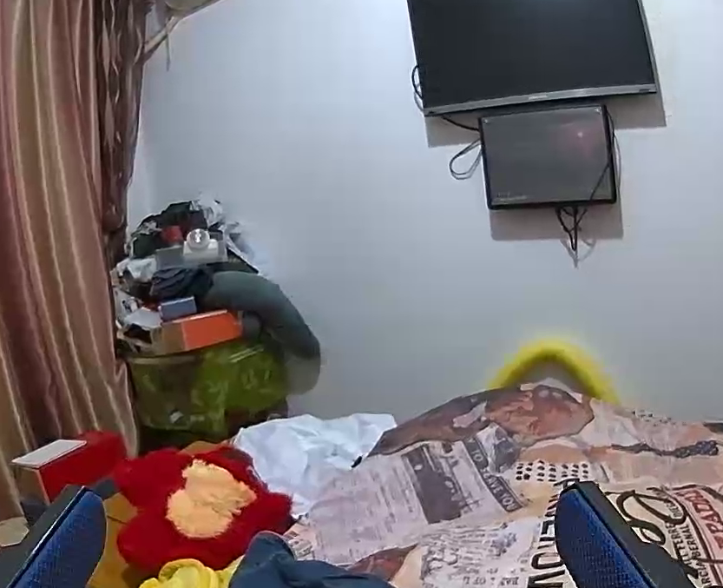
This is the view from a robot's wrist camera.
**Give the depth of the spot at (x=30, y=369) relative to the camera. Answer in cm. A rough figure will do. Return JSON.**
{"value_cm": 160}

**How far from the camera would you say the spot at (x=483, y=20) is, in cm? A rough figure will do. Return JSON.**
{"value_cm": 150}

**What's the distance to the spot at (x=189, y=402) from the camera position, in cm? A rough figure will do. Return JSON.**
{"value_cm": 175}

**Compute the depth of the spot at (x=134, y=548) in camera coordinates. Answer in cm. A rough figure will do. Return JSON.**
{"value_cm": 66}

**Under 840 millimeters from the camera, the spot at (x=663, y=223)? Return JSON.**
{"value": false}

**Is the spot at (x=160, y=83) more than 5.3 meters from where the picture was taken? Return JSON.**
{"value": false}

